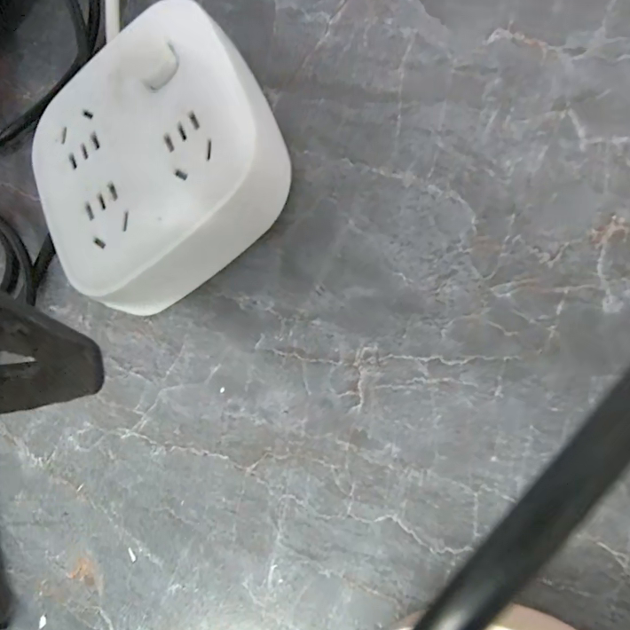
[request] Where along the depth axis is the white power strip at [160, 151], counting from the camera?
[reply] Depth: 22.4 centimetres.
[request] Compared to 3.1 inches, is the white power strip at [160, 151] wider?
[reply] Yes
